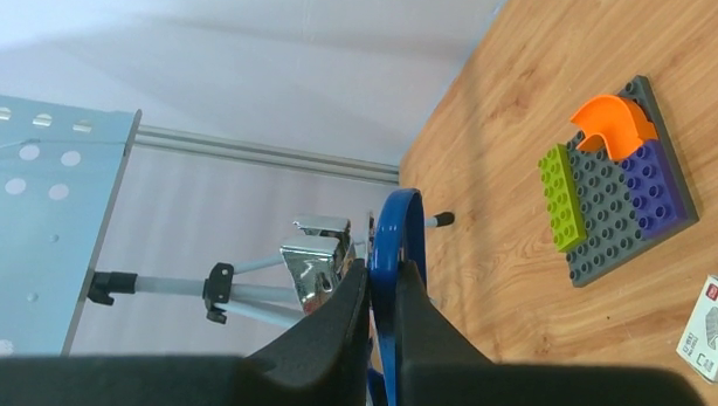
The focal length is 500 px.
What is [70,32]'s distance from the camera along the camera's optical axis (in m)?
0.740

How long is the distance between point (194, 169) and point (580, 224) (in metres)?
0.748

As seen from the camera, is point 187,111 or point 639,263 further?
point 187,111

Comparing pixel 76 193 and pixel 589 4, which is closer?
pixel 589 4

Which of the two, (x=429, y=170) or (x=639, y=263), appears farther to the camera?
(x=429, y=170)

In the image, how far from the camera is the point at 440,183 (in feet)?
2.535

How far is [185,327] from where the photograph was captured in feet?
2.756

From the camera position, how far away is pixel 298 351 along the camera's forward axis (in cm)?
8.1

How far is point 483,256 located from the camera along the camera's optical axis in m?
0.600

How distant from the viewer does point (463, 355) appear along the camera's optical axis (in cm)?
7.8

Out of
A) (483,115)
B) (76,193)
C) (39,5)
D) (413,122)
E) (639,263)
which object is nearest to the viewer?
(639,263)

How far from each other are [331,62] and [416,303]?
699 mm

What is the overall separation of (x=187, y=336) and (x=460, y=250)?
0.467 metres

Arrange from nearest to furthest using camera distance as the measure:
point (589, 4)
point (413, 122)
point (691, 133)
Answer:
point (691, 133)
point (589, 4)
point (413, 122)

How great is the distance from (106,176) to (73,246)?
0.084 meters

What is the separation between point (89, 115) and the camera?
2.044 ft

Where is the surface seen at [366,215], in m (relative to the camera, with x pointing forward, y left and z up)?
(0.994, -0.018, -0.025)

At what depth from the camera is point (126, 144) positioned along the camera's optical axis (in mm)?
607

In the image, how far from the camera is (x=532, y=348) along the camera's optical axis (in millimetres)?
475

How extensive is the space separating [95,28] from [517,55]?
1.886 feet

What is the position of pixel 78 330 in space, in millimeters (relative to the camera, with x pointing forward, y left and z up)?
(809, 425, -195)

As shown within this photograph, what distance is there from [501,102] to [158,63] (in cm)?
51.7

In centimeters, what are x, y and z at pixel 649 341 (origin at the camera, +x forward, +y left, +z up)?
(33.5, -20.6, -9.8)
